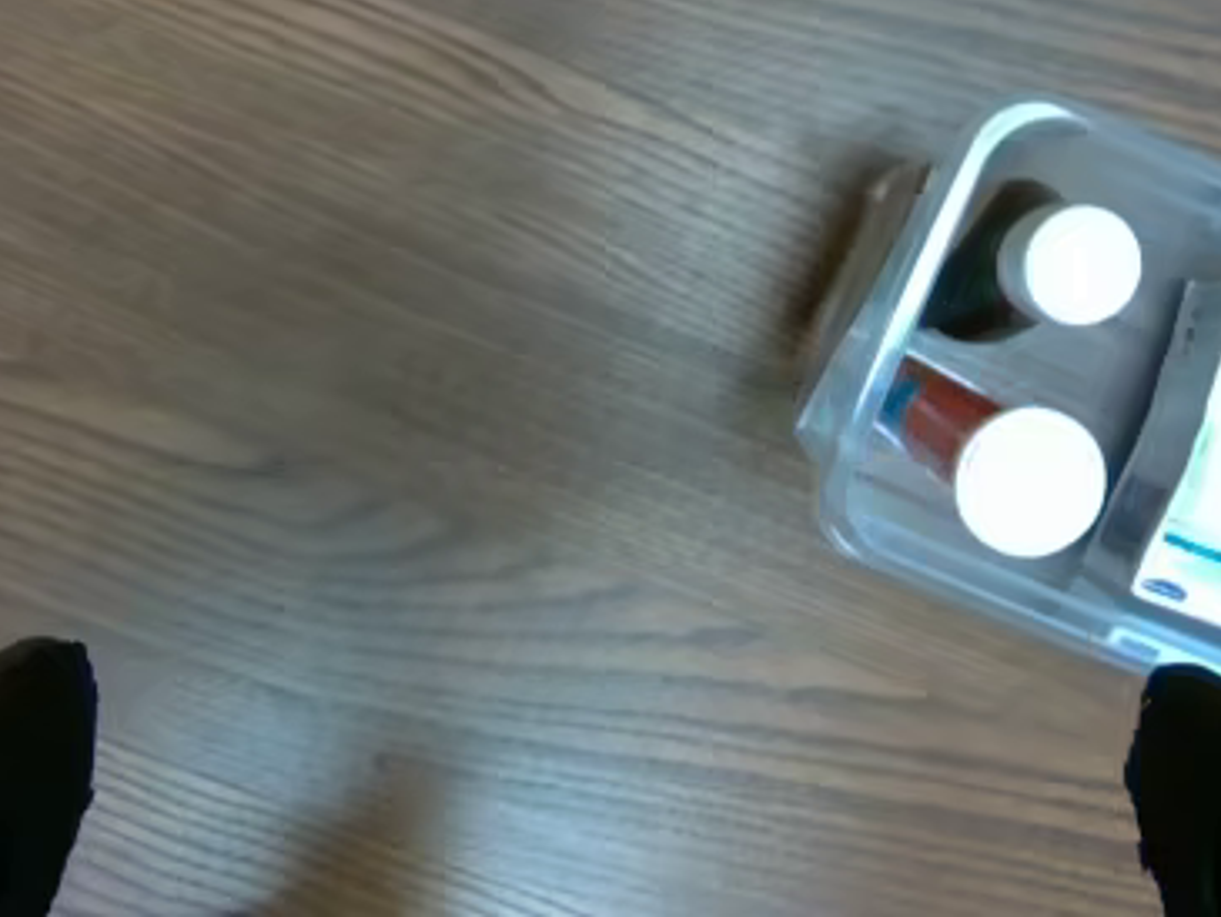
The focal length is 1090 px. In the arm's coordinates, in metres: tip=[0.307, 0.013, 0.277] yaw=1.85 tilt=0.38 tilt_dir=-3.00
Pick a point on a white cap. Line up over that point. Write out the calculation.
White cap: at (1031, 460)
Going straight down, the gripper lands at: (560, 352)
Error right in the image ~ 0.105 m
Error up in the image ~ -0.008 m
Image right, in the arm's axes = (cos(yaw), sin(yaw)) = (cos(1.85), sin(1.85)) = (-0.276, 0.961)
Image up, in the arm's axes = (-sin(yaw), cos(yaw)) = (-0.961, -0.276)
Move = error right * image right + error up * image up = 0.105 * (-0.276, 0.961) + (-0.008) * (-0.961, -0.276) = (-0.021, 0.103) m
Goal = tip + move = (0.307, 0.013) + (-0.021, 0.103) = (0.286, 0.116) m
Length of the move = sqrt((-0.021)**2 + 0.103**2) = 0.105 m
Lined up before the move (within 0.02 m)? 0.105 >= 0.02, so no
